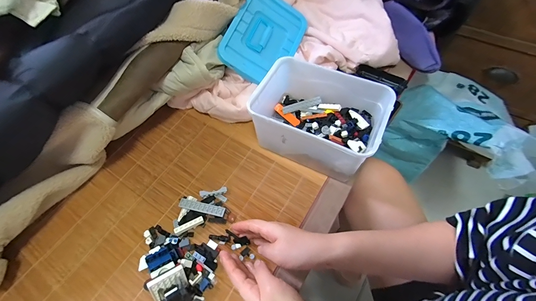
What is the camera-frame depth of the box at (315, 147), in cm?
47.1
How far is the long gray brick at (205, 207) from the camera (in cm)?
44.0
